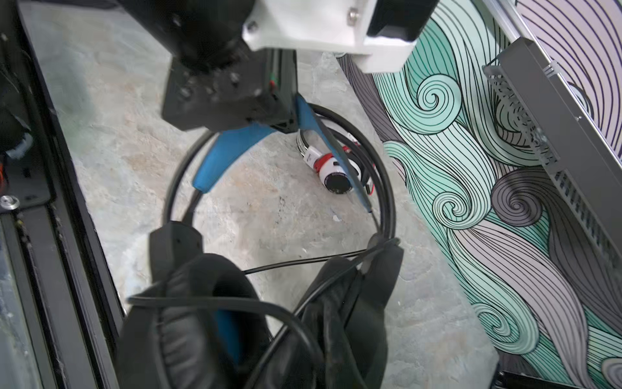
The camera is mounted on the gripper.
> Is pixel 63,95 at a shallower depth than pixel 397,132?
yes
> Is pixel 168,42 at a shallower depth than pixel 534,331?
yes
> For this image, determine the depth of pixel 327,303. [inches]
The estimated depth of pixel 327,303 from the camera is 4.6 inches.
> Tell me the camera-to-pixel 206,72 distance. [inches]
Pixel 206,72 sits 4.6 inches from the camera.
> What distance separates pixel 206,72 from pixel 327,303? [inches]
distance from pixel 206,72 to pixel 327,303 is roughly 5.2 inches
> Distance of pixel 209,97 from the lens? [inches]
The distance between the lens and pixel 209,97 is 4.4 inches.
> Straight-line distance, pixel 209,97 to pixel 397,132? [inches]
From pixel 209,97 to pixel 397,132 it is 27.1 inches.
